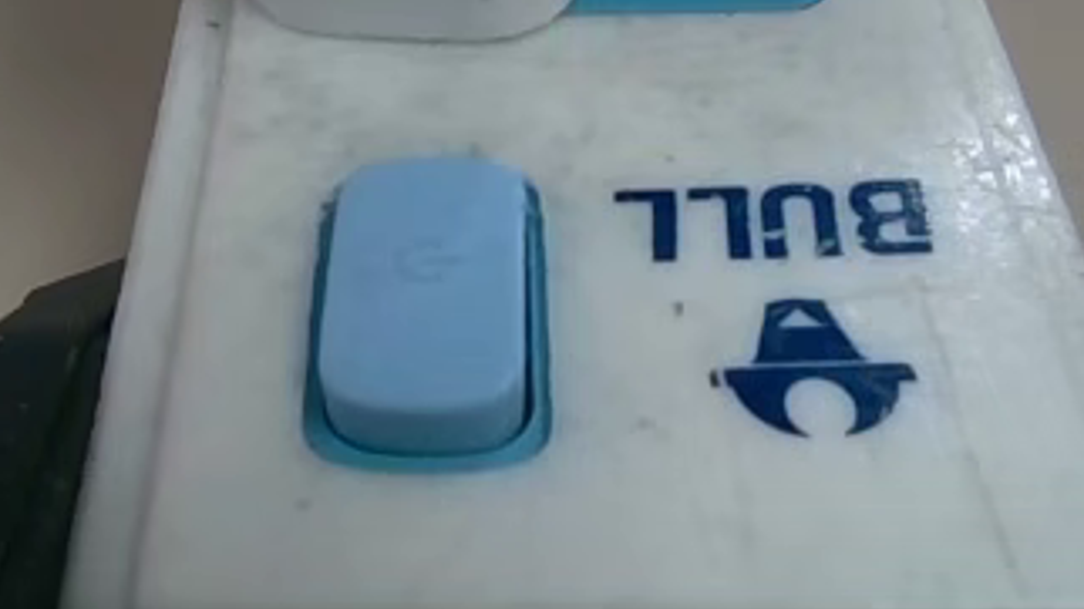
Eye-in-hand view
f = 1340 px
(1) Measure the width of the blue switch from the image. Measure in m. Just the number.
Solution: 0.011
